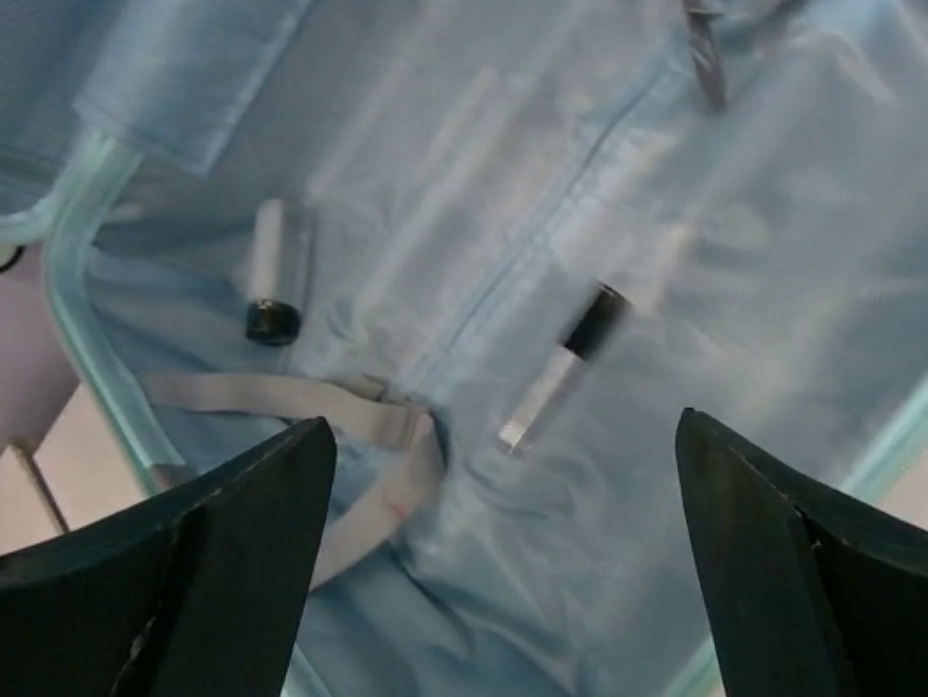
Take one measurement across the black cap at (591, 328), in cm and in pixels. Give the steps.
Actual size ≈ 3.6 cm
Opposite edges: (574, 354), (615, 292)
Size in pixels = sqrt((615 - 574)^2 + (354 - 292)^2) = 74 px
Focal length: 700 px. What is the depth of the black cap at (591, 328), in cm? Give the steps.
Depth = focal length * actual size / size in pixels = 700 * 3.6 / 74 = 34.1 cm
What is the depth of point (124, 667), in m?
0.07
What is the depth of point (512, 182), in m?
0.39
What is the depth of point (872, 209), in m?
0.30
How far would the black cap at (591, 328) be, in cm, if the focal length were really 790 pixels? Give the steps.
Depth = focal length * actual size / size in pixels = 790 * 3.6 / 74 = 38.4 cm
